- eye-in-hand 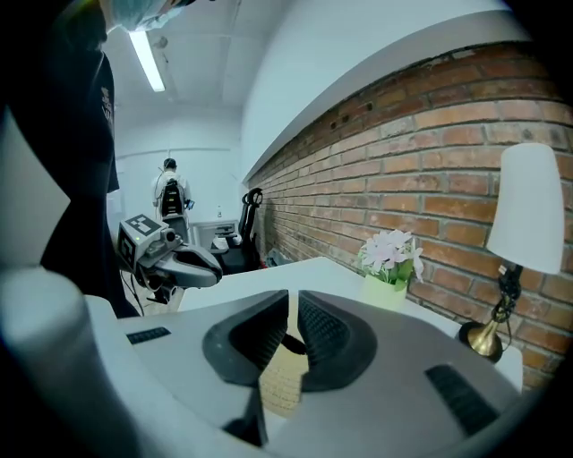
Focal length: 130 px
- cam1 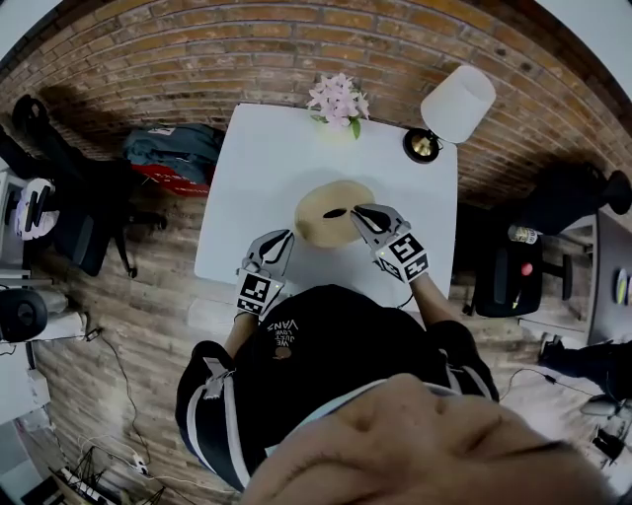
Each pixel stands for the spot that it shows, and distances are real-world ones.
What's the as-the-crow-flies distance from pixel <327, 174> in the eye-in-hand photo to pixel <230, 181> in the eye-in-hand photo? Best guess: 2.4 m.
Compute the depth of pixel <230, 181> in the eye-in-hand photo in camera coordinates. The camera is 2.5 m from pixel <230, 181> in the eye-in-hand photo.
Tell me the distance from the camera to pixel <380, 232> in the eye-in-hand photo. It's 0.4 m away.
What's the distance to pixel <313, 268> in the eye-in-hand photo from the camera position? Depth: 0.5 m.
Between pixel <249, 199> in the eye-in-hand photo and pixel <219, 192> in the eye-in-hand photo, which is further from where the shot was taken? I'd go with pixel <219, 192> in the eye-in-hand photo.
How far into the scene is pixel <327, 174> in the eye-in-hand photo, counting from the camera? 0.6 m from the camera.
